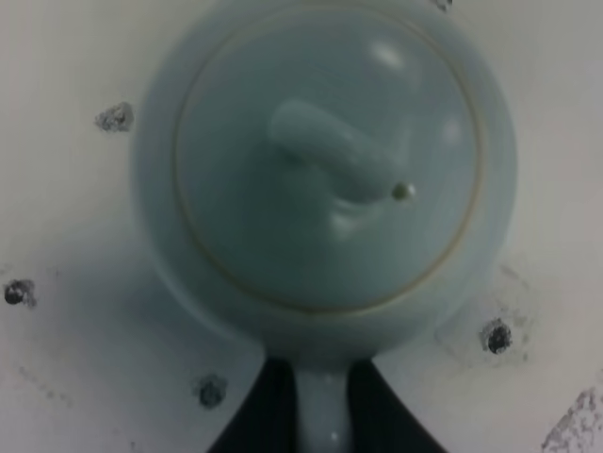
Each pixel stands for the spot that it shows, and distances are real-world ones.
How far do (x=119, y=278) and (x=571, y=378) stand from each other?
6.17 inches

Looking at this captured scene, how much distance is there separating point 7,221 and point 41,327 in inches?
1.51

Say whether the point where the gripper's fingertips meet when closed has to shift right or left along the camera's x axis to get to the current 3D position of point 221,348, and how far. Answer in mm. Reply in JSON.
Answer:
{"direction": "left", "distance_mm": 33}

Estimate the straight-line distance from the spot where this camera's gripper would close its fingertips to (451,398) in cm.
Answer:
8.9

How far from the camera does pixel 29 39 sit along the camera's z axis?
195mm

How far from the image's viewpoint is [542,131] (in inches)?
7.40

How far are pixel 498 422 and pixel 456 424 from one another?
1.4 cm

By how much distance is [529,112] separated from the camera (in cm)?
18.8

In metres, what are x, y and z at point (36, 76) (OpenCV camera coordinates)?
(-0.091, -0.052, 0.195)

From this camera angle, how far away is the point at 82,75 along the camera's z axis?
19.4 centimetres

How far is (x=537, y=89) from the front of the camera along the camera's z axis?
187 millimetres

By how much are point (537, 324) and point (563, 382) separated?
0.071 ft

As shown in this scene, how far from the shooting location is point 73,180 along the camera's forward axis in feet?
0.64

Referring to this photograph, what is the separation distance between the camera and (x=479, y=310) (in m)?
0.19

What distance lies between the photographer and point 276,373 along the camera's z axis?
0.361 feet

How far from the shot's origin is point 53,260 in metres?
0.20

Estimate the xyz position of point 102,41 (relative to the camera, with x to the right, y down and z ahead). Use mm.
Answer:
(-68, -63, 193)

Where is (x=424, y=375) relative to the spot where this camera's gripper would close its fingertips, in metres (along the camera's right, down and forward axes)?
(0.037, 0.019, 0.072)

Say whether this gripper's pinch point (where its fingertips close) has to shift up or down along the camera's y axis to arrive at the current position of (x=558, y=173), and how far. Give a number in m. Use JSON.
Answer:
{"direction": "up", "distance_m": 0.049}

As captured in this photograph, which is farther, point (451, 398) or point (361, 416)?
point (451, 398)

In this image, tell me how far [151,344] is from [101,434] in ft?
0.12

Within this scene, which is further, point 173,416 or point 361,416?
point 173,416

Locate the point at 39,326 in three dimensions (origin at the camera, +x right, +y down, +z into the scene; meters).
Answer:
(-0.093, 0.033, 0.200)

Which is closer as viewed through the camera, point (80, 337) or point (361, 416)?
point (361, 416)

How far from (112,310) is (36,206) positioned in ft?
0.14
